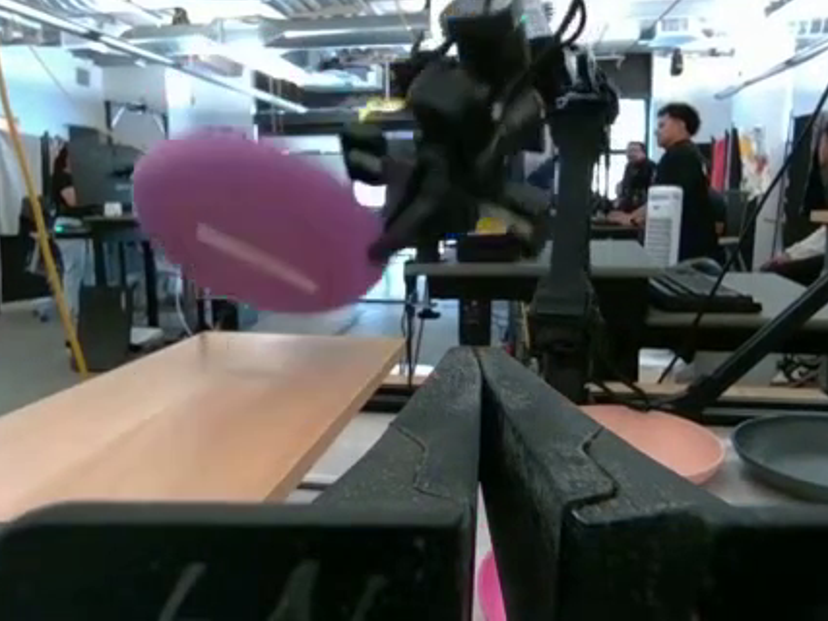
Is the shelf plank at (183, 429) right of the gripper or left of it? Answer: From what I can see, left.
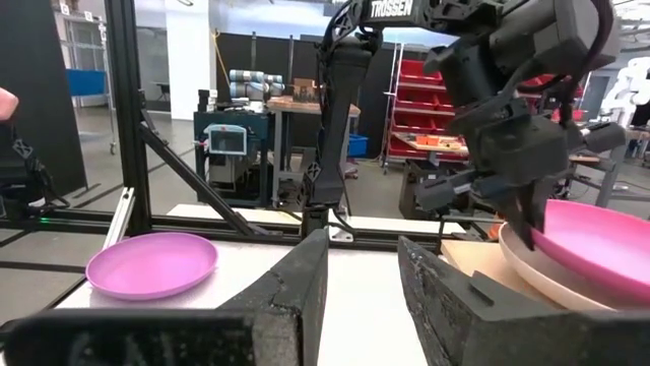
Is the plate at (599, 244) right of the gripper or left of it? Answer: From what I can see, right.
